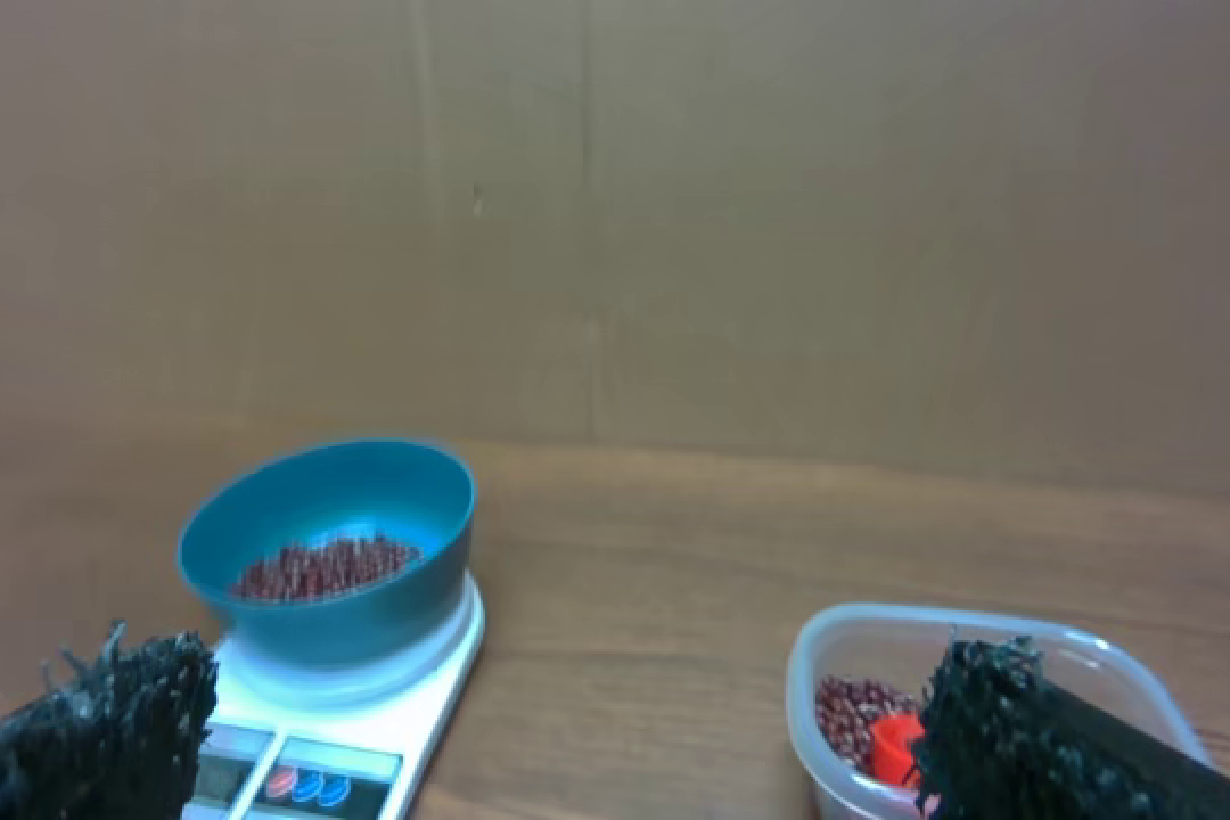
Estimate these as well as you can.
Q: Measure how far the blue bowl at pixel (351,488) and the white scale at pixel (326,732) are from each other.
A: 16.9 cm.
Q: How far from the camera would you say the white scale is?
A: 38.7 cm.
Q: Check whether the width of the blue bowl is under 20 cm.
A: Yep.
